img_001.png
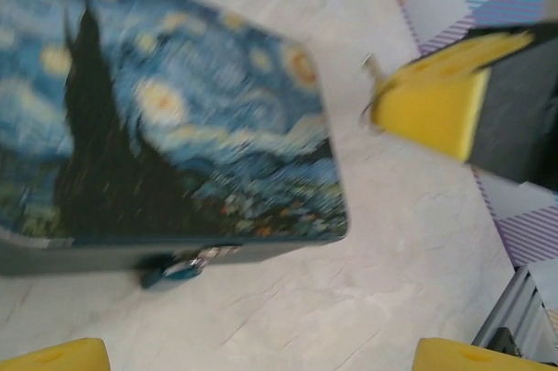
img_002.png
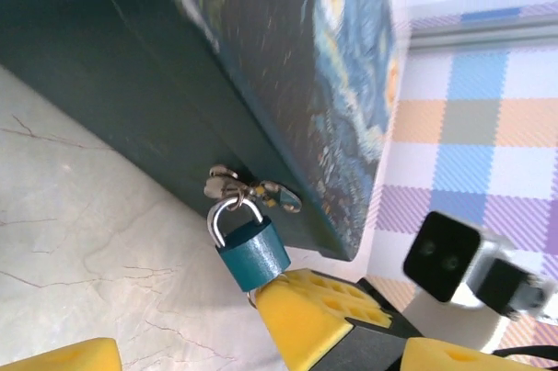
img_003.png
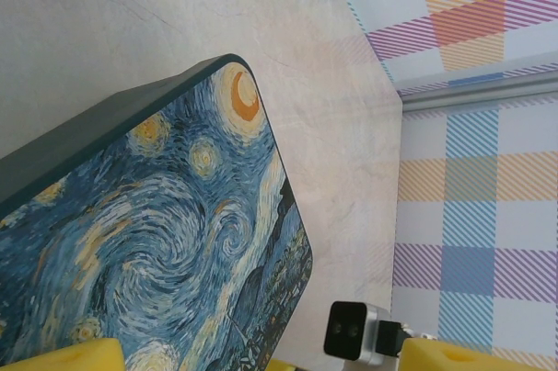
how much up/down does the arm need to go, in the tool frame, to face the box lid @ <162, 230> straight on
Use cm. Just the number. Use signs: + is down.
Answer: -1.9
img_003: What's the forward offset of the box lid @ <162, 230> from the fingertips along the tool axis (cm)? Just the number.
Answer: 3.4
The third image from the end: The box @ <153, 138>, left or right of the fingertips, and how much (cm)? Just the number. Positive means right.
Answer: -4.3
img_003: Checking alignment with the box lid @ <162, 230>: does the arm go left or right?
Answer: left
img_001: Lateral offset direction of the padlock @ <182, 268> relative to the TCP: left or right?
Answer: left
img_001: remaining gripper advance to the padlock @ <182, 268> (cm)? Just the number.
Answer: 8.3
